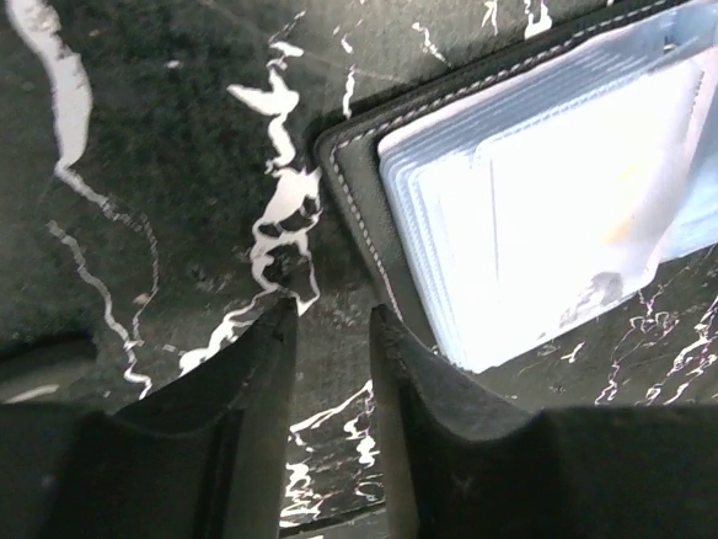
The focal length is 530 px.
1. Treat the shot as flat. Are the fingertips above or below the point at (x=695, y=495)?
above
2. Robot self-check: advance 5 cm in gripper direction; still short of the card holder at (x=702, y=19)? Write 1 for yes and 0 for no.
0
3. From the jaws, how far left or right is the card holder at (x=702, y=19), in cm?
right 7.6 cm
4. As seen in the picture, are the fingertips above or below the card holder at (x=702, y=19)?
below
